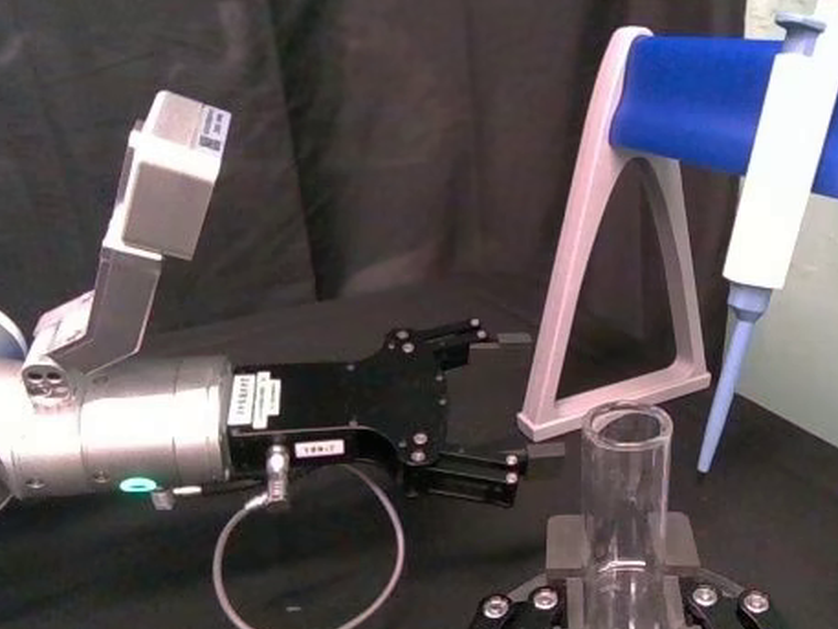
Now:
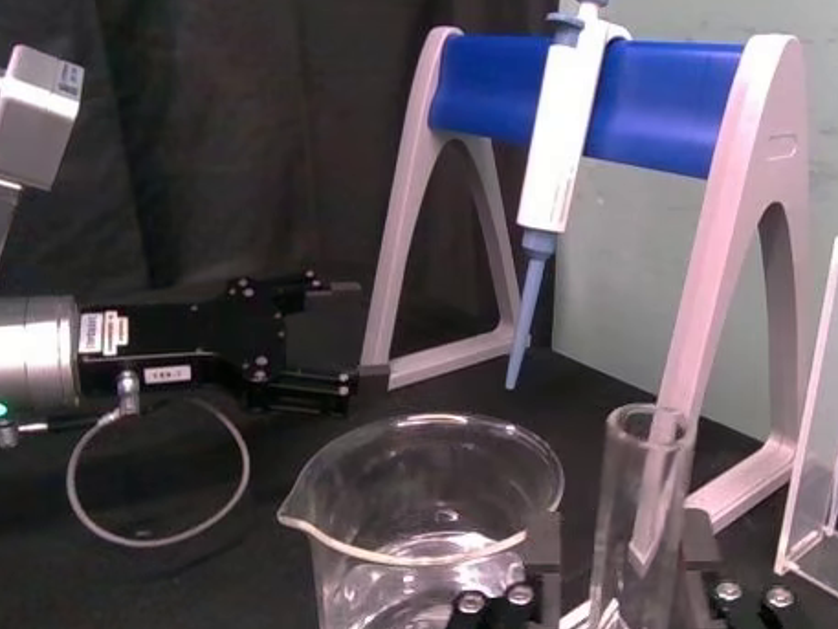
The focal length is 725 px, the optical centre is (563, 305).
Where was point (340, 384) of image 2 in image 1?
[507, 468]
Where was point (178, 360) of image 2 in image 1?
[331, 434]
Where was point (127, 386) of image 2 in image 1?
[276, 465]
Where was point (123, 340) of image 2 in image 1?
[275, 408]
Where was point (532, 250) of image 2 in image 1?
[741, 309]
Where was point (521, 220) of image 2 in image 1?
[729, 274]
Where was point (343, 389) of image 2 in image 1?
[511, 476]
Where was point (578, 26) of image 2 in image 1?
[817, 29]
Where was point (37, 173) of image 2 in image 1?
[177, 242]
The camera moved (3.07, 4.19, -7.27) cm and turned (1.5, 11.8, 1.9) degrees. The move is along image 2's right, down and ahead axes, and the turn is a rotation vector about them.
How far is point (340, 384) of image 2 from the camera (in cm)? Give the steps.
Same point in image 1: (507, 468)
Lens distortion: small
With the camera's turn undone = (507, 468) rotated by (-1.5, -11.8, -1.9) degrees = (357, 499)
Parallax in y = 499 - 384 = 115 px
Pixels from centre = 499 - 305 = 194 px
Depth = (focal length × move down - pixels from centre × move ahead) / parallax = (725 × 4.19 - 194 × (-7.27)) / 115 = (3037.75 - (-1410.38)) / 115 = 4448.13 / 115 = 38.7 cm
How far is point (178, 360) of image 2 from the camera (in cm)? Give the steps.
Same point in image 1: (331, 434)
Lens distortion: small
With the camera's turn undone = (331, 434) rotated by (-1.5, -11.8, -1.9) degrees = (156, 478)
Parallax in y = 478 - 360 = 118 px
Pixels from centre = 478 - 305 = 173 px
Depth = (focal length × move down - pixels from centre × move ahead) / parallax = (725 × 4.19 - 173 × (-7.27)) / 118 = (3037.75 - (-1257.71)) / 118 = 4295.46 / 118 = 36.4 cm
